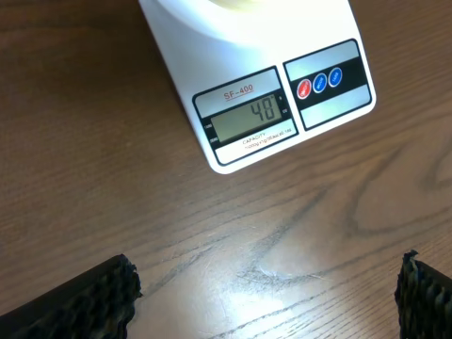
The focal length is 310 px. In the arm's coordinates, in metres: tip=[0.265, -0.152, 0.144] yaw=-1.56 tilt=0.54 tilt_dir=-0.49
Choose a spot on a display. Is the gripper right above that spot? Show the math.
Display: pixel (258, 113)
Spot straight below the gripper: (215, 214)
Error right in the picture ≈ 0.029 m
Error up in the picture ≈ 0.078 m
Picture right, in the arm's axes = (cos(yaw), sin(yaw)) = (cos(-1.56), sin(-1.56)) = (0.011, -1.000)
Picture up, in the arm's axes = (-sin(yaw), cos(yaw)) = (1.000, 0.011)
Move = error right × picture right + error up × picture up = 0.029 × (0.011, -1.000) + 0.078 × (1.000, 0.011) = (0.078, -0.028) m
New position = tip + move = (0.265, -0.152) + (0.078, -0.028) = (0.343, -0.180) m
Distance to move = √(0.078² + (-0.028)²) = 0.083 m
Lined up (within 0.02 m)? 0.083 ≥ 0.02, so no
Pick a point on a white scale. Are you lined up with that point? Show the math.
White scale: pixel (268, 64)
Spot straight below the gripper: (215, 214)
Error right in the picture ≈ 0.035 m
Error up in the picture ≈ 0.114 m
Picture right, in the arm's axes = (cos(yaw), sin(yaw)) = (cos(-1.56), sin(-1.56)) = (0.011, -1.000)
Picture up, in the arm's axes = (-sin(yaw), cos(yaw)) = (1.000, 0.011)
Move = error right × picture right + error up × picture up = 0.035 × (0.011, -1.000) + 0.114 × (1.000, 0.011) = (0.114, -0.034) m
New position = tip + move = (0.265, -0.152) + (0.114, -0.034) = (0.379, -0.186) m
Distance to move = √(0.114² + (-0.034)²) = 0.119 m
Lined up (within 0.02 m)? 0.119 ≥ 0.02, so no
